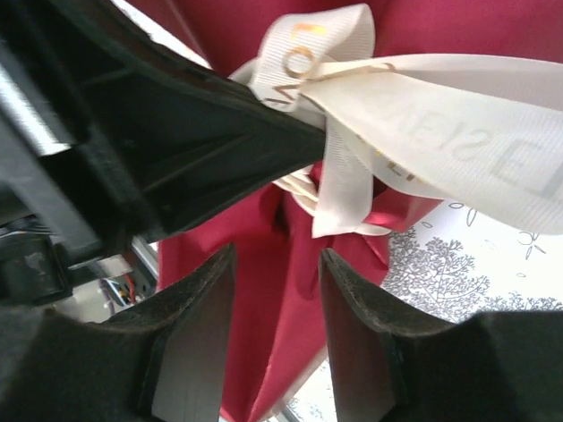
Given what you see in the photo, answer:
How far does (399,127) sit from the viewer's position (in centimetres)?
11.5

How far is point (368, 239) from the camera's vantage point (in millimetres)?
171

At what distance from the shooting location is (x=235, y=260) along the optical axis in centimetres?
14.4

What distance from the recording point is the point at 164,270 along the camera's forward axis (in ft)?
0.632

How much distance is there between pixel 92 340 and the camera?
0.139ft

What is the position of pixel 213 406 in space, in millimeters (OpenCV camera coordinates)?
(-20, 56, 100)

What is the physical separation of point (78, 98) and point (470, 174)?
4.67 inches

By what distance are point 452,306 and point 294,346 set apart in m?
0.096

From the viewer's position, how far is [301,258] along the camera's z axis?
0.178 m

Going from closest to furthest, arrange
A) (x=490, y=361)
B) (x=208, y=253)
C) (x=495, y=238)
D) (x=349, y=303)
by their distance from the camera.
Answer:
(x=490, y=361) → (x=349, y=303) → (x=495, y=238) → (x=208, y=253)

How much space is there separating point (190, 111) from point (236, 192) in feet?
0.125

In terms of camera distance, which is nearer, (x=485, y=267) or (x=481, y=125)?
(x=481, y=125)

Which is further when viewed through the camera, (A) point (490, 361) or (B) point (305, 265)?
(B) point (305, 265)

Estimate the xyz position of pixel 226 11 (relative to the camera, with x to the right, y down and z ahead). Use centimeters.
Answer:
(-2.5, -9.1, 15.9)

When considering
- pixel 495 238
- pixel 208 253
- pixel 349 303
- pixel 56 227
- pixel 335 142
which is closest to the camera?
pixel 349 303

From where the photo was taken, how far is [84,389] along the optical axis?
0.042 metres

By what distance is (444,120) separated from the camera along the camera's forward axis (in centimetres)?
10.6

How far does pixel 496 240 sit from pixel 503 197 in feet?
0.299

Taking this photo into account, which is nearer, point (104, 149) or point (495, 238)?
point (104, 149)

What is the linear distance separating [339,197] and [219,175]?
0.171 ft

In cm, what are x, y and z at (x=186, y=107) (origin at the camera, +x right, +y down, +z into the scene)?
(-3.4, -3.7, 12.6)

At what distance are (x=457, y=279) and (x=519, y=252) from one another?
3.5 centimetres

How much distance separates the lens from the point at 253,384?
17.5cm
